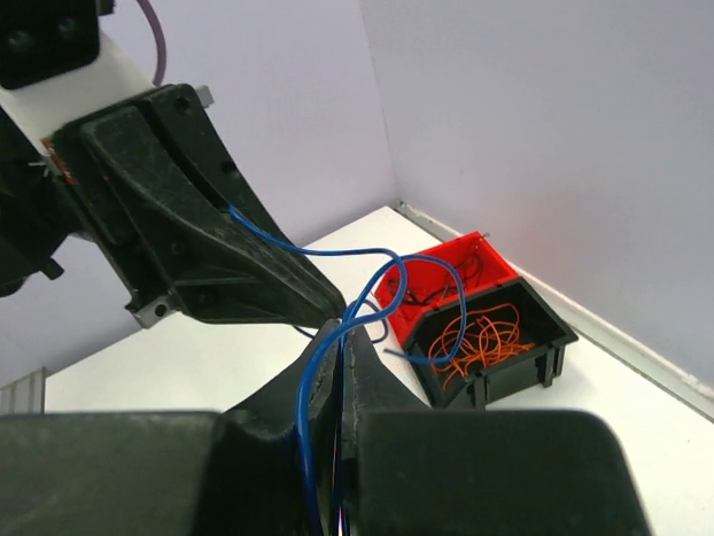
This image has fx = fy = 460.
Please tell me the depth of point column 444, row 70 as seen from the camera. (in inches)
Approximately 26.0 in.
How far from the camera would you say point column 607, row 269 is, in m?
It's about 0.566 m away.
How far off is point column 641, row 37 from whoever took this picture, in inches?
Approximately 15.8 in.
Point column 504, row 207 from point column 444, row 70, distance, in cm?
Just about 22.0 cm.
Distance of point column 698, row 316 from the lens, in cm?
It's about 48.2 cm away.
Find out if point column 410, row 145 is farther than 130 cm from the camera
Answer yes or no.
No
